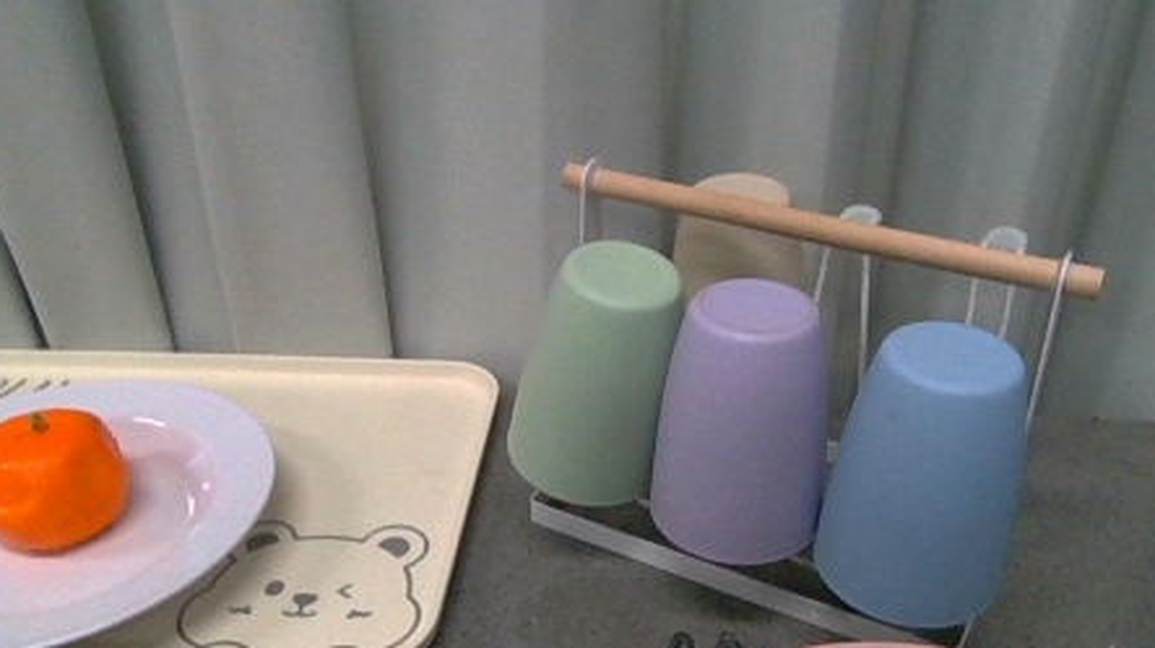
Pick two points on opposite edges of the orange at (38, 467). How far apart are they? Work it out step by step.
True size ~ 7.2 cm
Edges: (13, 416), (77, 544)
Size in the image = sqrt((77 - 13)**2 + (544 - 416)**2) = 143 px
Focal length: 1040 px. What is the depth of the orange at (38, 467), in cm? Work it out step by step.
Depth = focal length * true size / size in the image = 1040 * 7.2 / 143 = 52.4 cm
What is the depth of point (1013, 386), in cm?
37.3
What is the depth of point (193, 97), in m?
0.569
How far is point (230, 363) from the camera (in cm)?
68.6
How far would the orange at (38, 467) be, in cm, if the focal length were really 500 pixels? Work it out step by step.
Depth = focal length * true size / size in the image = 500 * 7.2 / 143 = 25.2 cm
